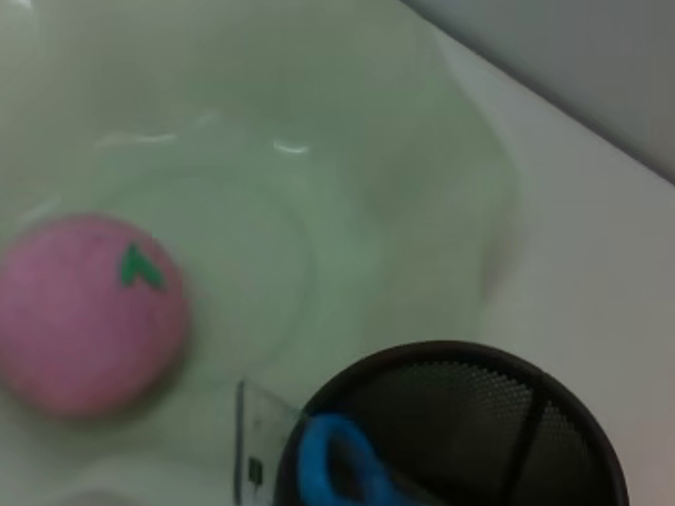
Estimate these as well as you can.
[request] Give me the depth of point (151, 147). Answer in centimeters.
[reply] 44 centimetres
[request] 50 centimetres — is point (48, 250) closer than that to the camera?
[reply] yep
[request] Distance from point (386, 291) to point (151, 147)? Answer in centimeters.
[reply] 11 centimetres
